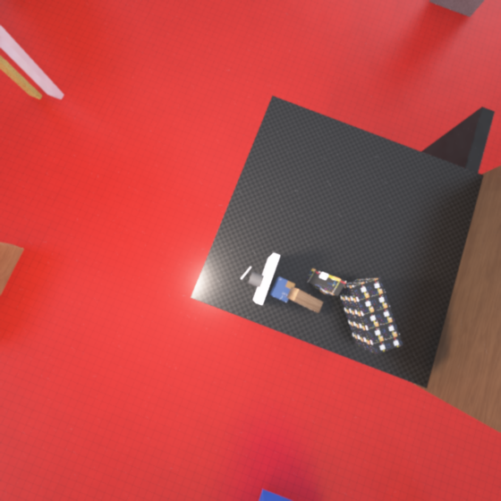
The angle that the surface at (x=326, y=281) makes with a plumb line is 36°.
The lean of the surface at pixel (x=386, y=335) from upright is 90°.
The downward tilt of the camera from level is 82°.
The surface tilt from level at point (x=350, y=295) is 90°.
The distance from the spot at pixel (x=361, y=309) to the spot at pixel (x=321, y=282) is 17.5 centimetres.
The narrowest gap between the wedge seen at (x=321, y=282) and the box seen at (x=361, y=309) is 2.0 centimetres.
